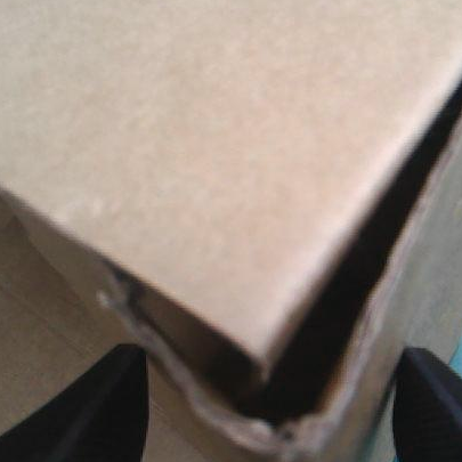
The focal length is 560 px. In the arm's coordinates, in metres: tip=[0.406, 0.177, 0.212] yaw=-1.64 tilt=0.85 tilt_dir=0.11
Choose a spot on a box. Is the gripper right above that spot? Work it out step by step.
Box: pixel (268, 175)
Where the gripper would land: (272, 385)
Gap right in the picture: about 0.010 m
Gap up in the picture: about 0.014 m
Picture right, in the arm's axes = (cos(yaw), sin(yaw)) = (cos(-1.64), sin(-1.64)) = (-0.069, -0.998)
Picture up, in the arm's axes = (-sin(yaw), cos(yaw)) = (0.998, -0.069)
Move = gap right * picture right + gap up * picture up = 0.010 * (-0.069, -0.998) + 0.014 * (0.998, -0.069) = (0.013, -0.011) m
New position = tip + move = (0.406, 0.177) + (0.013, -0.011) = (0.419, 0.166) m
Distance to move = sqrt(0.013^2 + (-0.011)^2) = 0.017 m
Lined up (within 0.02 m)? 0.017 < 0.02, so yes
